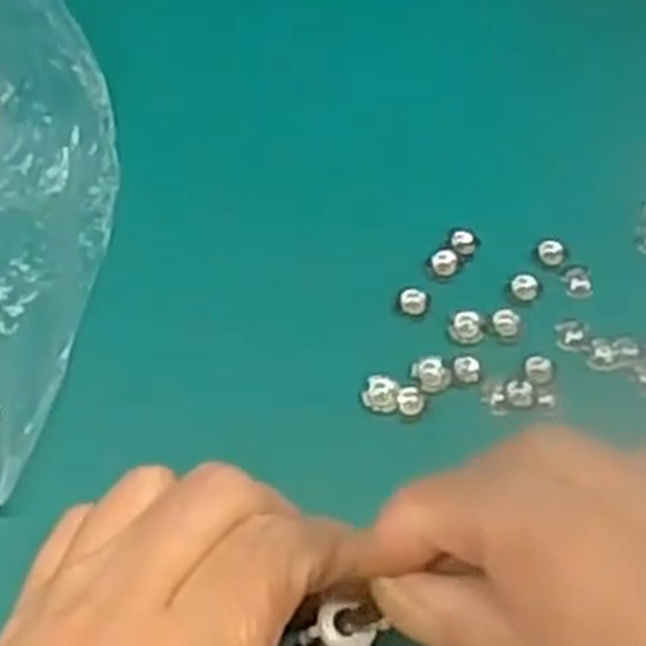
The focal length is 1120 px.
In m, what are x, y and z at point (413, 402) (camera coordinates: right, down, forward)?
(0.024, 0.021, 0.309)

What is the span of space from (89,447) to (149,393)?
0.85 inches

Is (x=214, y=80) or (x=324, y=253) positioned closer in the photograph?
(x=324, y=253)

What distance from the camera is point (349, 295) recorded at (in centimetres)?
32.5

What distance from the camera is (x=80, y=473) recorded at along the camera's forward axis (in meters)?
0.30

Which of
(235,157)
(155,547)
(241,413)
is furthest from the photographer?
(235,157)

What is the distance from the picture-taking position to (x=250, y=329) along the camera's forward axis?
0.32m

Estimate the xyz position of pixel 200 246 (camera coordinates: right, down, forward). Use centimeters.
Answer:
(-3.6, -2.2, 32.5)

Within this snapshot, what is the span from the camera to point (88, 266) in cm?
31.4

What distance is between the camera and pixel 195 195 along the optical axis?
332 mm

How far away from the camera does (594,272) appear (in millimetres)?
332

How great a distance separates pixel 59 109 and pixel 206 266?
0.223ft

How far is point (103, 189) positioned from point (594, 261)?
0.14 meters

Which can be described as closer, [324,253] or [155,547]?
[155,547]

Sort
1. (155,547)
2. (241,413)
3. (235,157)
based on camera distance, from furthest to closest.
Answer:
(235,157)
(241,413)
(155,547)

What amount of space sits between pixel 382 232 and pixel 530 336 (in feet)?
0.17

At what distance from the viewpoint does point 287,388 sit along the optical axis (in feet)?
1.02

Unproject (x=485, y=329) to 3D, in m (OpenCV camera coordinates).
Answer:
(0.045, 0.002, 0.320)

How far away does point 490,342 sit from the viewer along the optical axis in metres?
0.32

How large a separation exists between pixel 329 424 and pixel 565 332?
0.07 metres

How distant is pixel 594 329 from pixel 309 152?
10.0cm

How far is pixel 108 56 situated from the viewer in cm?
36.2
